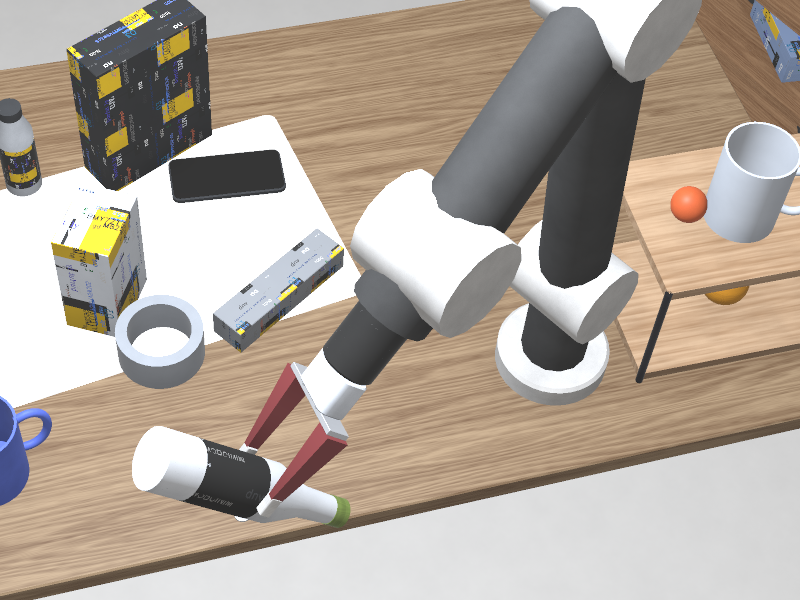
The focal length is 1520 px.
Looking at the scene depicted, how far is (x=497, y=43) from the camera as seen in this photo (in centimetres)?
218.9

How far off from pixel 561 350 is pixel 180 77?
0.592 meters

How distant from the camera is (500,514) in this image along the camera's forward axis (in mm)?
2582

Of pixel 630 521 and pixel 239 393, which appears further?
pixel 630 521

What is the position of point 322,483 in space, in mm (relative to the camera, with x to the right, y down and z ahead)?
(-89, 210, 1748)

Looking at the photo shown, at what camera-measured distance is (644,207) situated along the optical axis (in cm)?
179.0

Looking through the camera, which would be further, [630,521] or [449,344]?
[630,521]

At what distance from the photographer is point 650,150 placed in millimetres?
2085

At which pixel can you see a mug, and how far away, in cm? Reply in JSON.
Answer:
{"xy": [17, 448], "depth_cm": 166.4}

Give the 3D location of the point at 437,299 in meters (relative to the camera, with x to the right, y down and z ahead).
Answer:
(0.032, 0.000, 1.301)

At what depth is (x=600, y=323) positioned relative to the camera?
1.729m

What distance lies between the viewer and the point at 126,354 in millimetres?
1777

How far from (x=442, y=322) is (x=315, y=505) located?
27.1cm

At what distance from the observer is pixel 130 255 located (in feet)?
5.915

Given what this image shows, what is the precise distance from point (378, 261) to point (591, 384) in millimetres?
557

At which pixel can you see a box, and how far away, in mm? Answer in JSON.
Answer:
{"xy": [99, 258], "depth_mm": 1723}

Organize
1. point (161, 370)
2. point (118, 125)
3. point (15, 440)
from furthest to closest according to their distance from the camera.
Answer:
1. point (118, 125)
2. point (161, 370)
3. point (15, 440)

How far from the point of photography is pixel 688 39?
87.37 inches

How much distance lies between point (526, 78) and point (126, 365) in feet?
2.282
